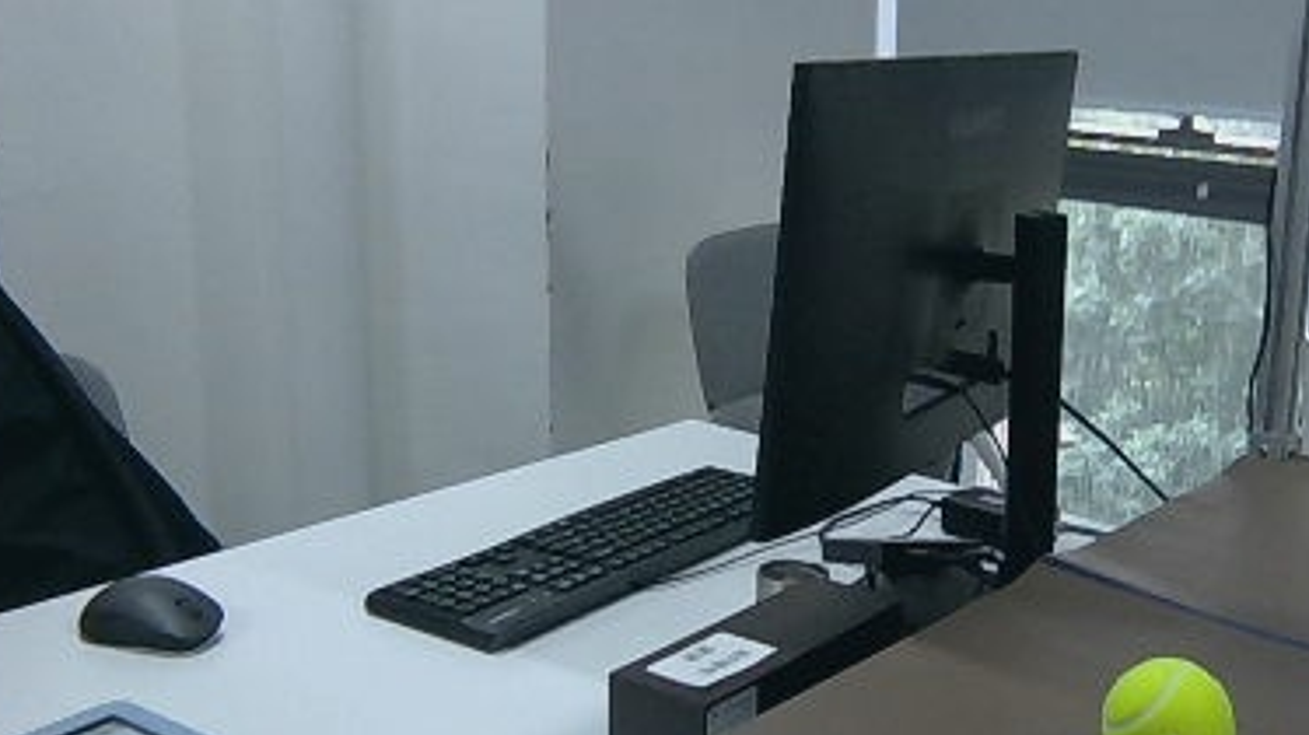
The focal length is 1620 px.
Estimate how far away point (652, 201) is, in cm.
252.4
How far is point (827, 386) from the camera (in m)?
1.111
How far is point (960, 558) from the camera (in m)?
1.298
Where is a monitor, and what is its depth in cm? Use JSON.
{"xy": [911, 341], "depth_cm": 121.7}
